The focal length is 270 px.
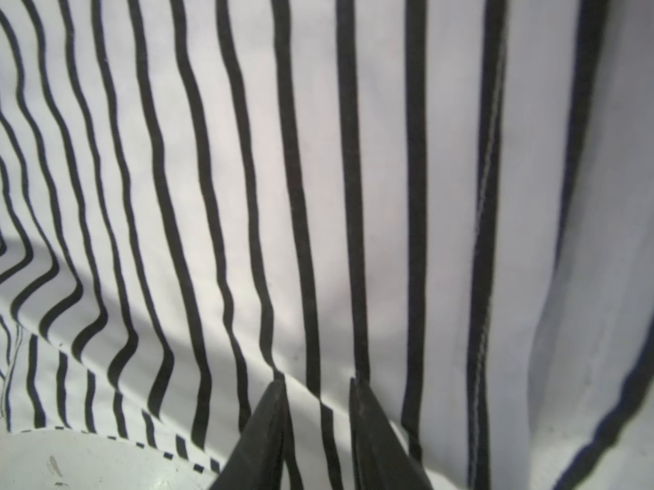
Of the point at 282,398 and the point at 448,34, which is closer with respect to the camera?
the point at 448,34

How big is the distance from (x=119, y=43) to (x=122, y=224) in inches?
2.66

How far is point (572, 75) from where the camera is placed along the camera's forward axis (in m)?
0.069

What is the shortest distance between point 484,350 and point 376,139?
76 millimetres

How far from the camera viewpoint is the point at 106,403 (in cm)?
15.9

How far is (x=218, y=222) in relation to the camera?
10.9cm

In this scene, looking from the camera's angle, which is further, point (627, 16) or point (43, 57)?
point (43, 57)

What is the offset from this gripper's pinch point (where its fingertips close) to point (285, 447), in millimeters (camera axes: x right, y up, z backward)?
(-16, -37, -30)

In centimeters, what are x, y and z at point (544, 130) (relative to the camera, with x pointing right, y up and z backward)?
(5.7, 2.8, -7.4)

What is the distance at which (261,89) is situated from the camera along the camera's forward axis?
0.290ft

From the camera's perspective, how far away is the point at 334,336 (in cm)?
11.1

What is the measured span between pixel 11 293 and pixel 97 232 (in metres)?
0.068

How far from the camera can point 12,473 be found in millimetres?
236

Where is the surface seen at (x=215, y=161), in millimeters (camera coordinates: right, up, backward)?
(-42, 29, -100)

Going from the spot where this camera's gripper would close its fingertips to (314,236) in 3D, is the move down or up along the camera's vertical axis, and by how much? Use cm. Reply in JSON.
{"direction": "up", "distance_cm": 5.2}

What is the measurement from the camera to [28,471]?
22.3 centimetres

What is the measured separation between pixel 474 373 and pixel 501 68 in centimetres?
8.9

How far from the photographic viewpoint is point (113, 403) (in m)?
0.158

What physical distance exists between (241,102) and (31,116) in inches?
4.42

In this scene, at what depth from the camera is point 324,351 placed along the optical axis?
114mm

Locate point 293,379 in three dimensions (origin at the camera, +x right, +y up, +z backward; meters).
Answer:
(-0.015, -0.055, -0.121)

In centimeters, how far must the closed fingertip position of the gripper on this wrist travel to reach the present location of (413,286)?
4.9

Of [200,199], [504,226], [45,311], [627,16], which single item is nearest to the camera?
[627,16]

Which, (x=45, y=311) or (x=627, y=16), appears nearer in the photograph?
(x=627, y=16)

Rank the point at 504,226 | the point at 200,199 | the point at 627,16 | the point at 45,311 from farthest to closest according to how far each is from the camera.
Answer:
1. the point at 45,311
2. the point at 200,199
3. the point at 504,226
4. the point at 627,16

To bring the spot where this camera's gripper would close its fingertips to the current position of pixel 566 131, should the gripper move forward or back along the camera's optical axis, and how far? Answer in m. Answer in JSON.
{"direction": "back", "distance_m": 0.023}

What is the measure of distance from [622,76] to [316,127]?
7.6 cm
